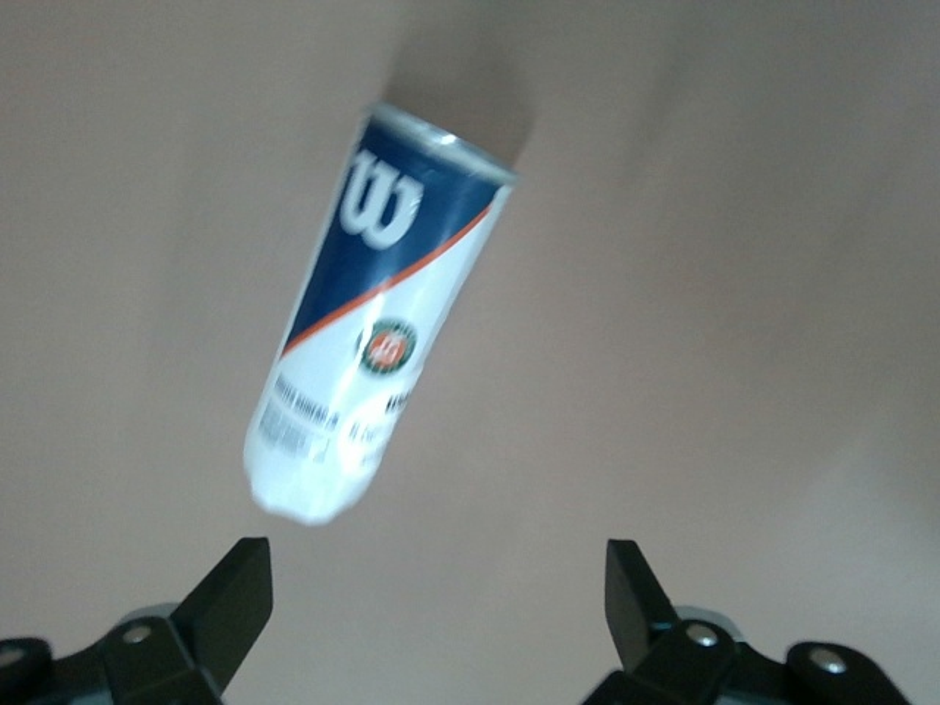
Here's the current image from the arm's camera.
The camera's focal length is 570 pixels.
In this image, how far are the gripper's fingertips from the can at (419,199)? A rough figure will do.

~14 centimeters

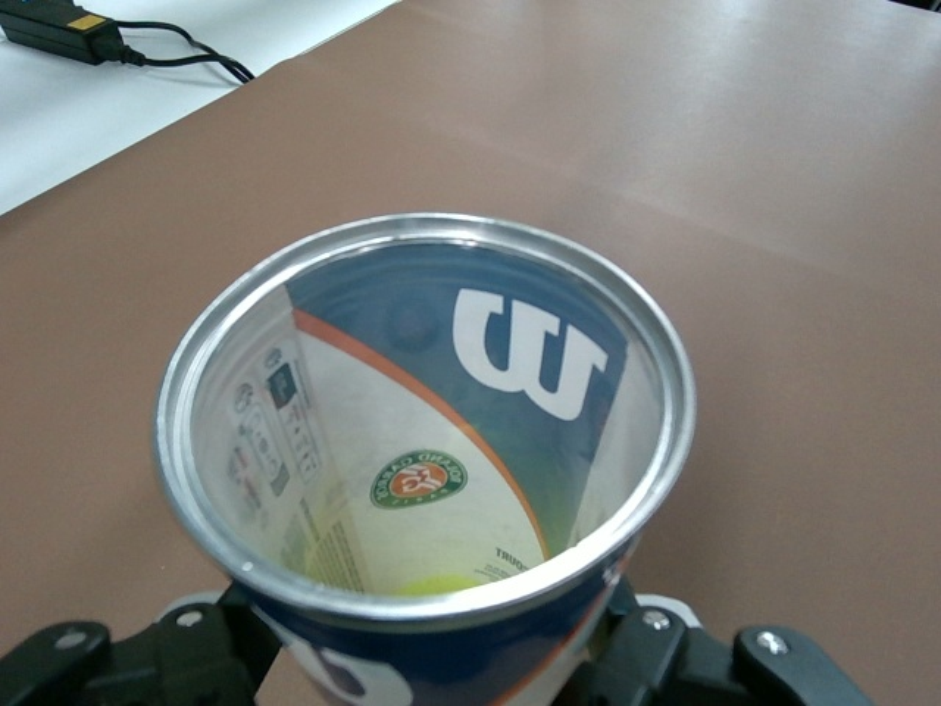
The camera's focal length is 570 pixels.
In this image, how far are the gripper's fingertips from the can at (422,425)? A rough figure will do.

~4 centimeters

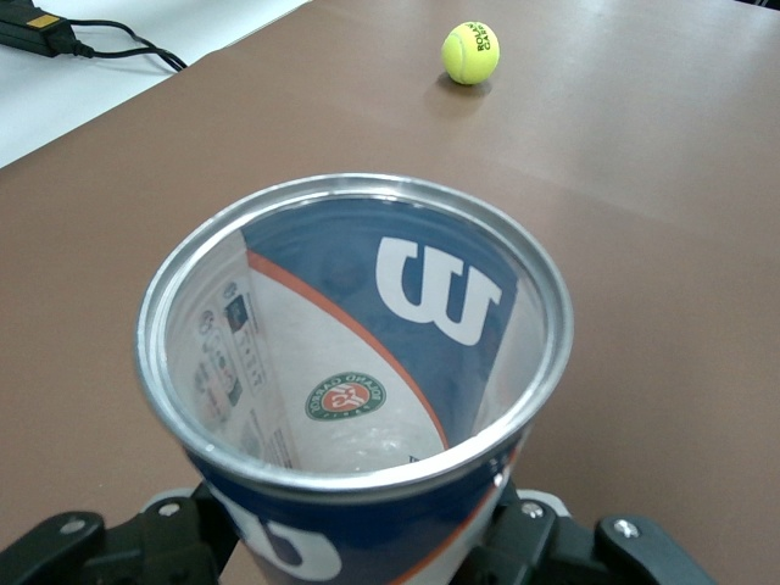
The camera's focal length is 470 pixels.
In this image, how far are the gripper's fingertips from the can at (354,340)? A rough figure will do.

~5 centimeters

